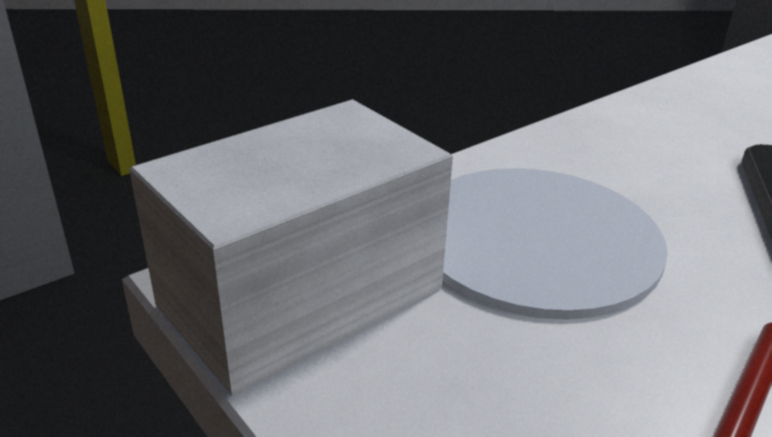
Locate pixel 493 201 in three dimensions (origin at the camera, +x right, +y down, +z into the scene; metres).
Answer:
(0.043, -0.007, 0.293)

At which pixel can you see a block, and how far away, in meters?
(292, 236), 0.195 meters

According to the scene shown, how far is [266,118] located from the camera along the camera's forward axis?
227.9 cm

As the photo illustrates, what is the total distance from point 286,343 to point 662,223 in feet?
0.529

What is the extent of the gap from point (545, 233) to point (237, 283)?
13.0 cm

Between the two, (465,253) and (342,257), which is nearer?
(342,257)

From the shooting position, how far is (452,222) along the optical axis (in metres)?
0.279

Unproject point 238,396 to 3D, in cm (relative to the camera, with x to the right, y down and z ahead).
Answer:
(-4.2, 5.1, 20.9)

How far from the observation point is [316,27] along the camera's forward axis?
9.832 ft

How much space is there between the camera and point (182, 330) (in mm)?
225

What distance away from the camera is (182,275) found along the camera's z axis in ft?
0.678

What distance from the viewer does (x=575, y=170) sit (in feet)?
1.062

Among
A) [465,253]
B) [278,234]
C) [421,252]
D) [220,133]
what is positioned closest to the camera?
[278,234]

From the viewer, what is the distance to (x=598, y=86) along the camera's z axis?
8.376 feet

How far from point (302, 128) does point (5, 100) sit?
1320 millimetres

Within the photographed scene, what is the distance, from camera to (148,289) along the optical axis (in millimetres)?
248

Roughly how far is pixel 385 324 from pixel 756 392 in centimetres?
10.9

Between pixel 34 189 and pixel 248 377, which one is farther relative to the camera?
pixel 34 189
